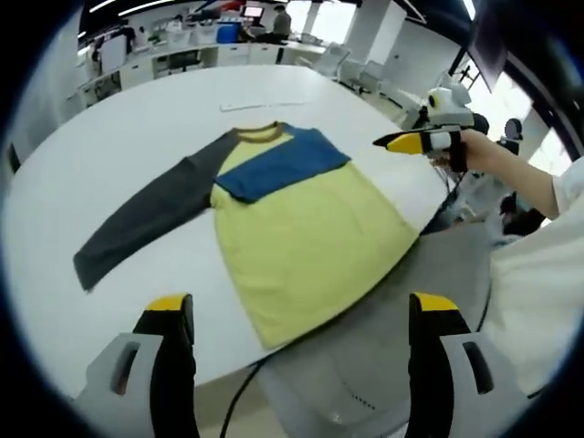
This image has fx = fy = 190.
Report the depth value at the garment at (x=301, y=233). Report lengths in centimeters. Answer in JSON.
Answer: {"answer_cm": 31.4}
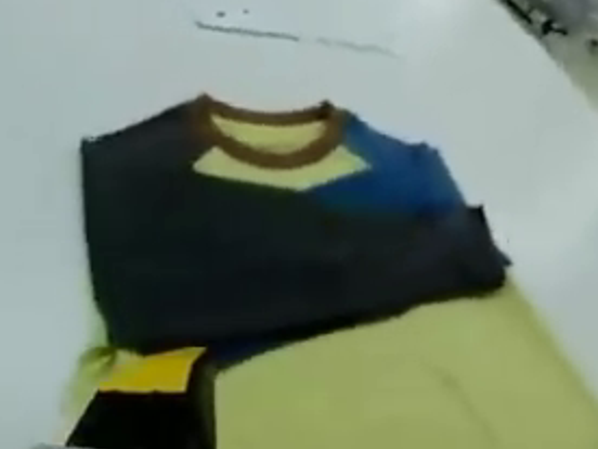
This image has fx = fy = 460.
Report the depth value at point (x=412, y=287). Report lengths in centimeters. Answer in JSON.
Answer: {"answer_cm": 32.5}
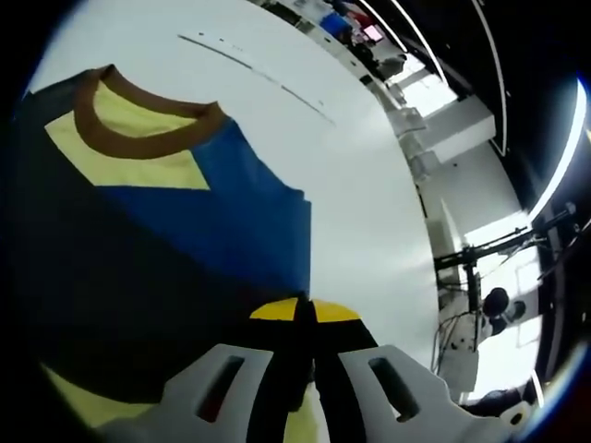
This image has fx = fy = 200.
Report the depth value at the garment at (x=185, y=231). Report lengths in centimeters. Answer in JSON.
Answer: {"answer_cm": 9.7}
